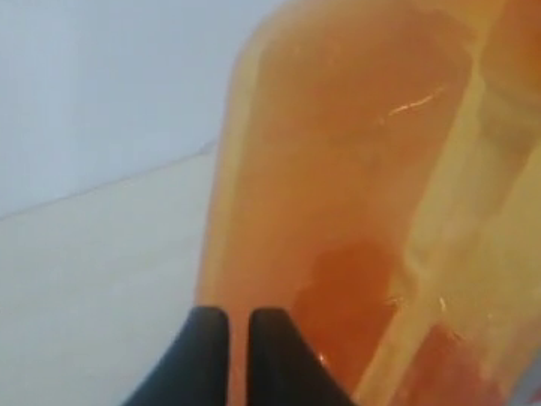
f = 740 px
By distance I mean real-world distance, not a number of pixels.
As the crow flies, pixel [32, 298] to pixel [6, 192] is 5 centimetres.
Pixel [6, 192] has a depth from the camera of 35 centimetres.
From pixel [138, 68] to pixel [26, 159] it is 7 centimetres.
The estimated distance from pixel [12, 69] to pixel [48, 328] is 11 centimetres.
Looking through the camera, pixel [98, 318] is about 33 centimetres away.
